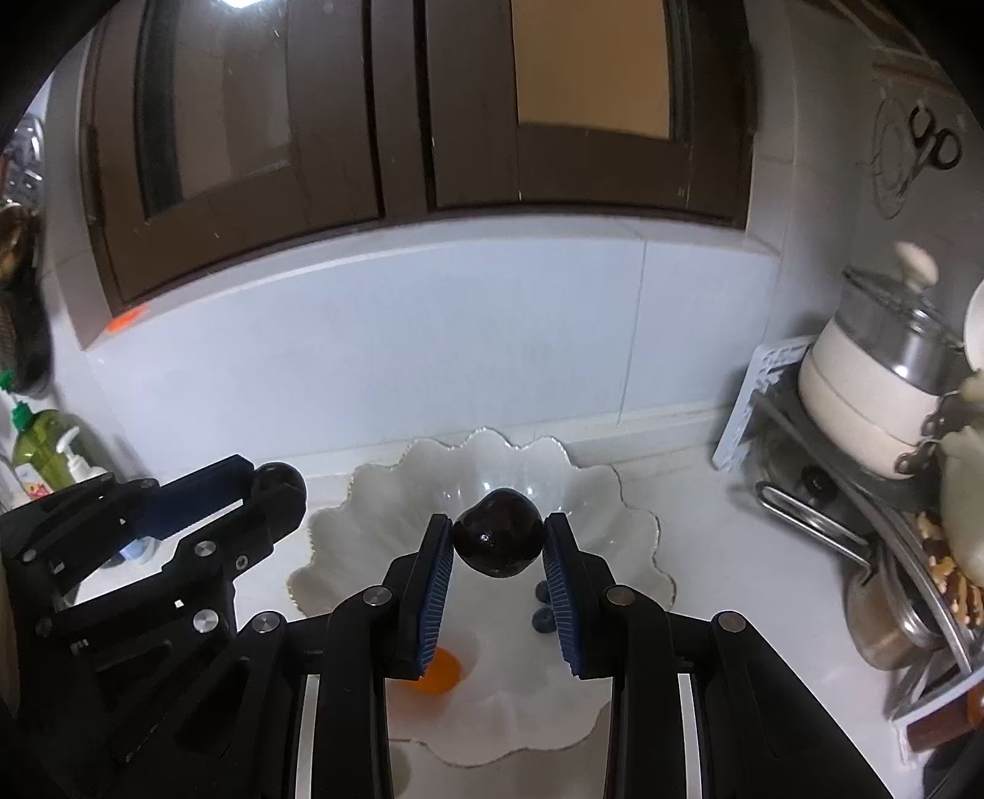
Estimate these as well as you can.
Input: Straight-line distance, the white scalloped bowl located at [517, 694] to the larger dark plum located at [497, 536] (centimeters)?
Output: 20.0 cm
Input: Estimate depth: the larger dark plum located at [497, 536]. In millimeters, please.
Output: 111 mm
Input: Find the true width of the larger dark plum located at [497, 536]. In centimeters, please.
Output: 2.8 cm
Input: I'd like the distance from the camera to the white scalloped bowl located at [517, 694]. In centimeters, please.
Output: 22.4 cm
